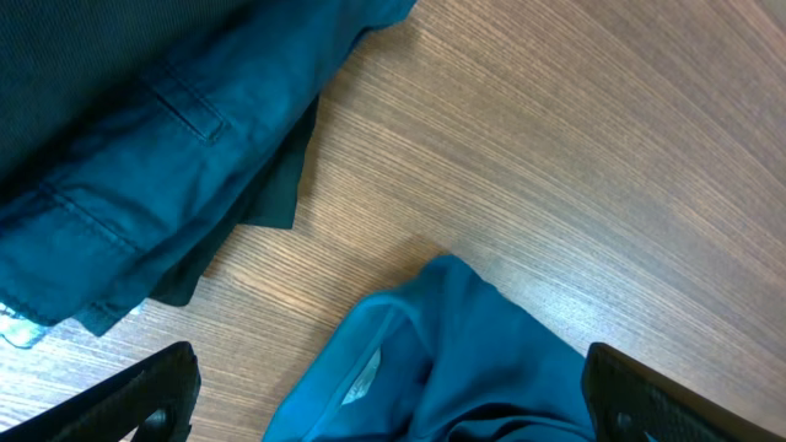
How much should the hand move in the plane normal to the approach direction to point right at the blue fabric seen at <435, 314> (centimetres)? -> 2.8 centimetres right / 9.8 centimetres down.
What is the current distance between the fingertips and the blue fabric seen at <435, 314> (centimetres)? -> 17.1 centimetres.
